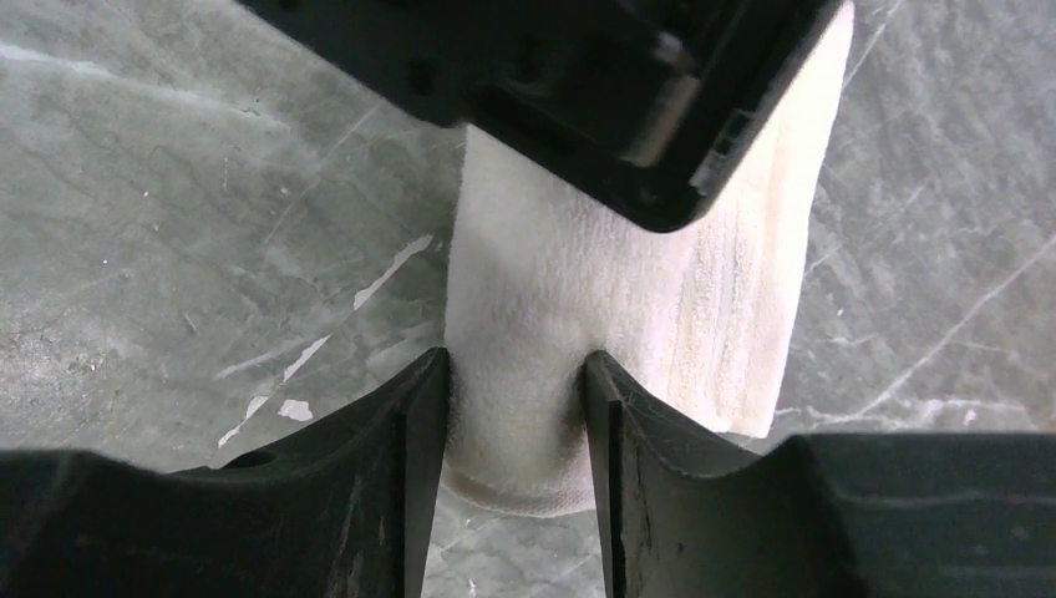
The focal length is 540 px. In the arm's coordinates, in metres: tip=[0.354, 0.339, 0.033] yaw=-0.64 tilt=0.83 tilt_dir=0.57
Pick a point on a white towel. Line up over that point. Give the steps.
White towel: at (569, 285)
Where the gripper would land: (516, 364)
Error right in the picture ≈ 0.010 m
Error up in the picture ≈ 0.022 m
Picture right, in the arm's axes = (cos(yaw), sin(yaw)) = (cos(-0.64), sin(-0.64)) = (0.802, -0.597)
Picture up, in the arm's axes = (-sin(yaw), cos(yaw)) = (0.597, 0.802)
Move = error right × picture right + error up × picture up = 0.010 × (0.802, -0.597) + 0.022 × (0.597, 0.802) = (0.021, 0.012) m
Target = tip + move = (0.354, 0.339) + (0.021, 0.012) = (0.375, 0.351) m
Length of the move = √(0.021² + 0.012²) = 0.024 m
Lined up already (within 0.02 m)? 0.024 ≥ 0.02, so no
